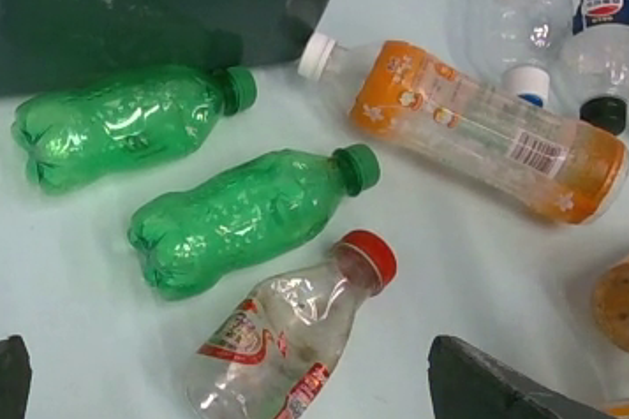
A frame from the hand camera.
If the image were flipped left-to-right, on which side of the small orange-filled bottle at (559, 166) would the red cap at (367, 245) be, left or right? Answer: right
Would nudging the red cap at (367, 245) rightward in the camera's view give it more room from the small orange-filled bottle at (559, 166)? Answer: no
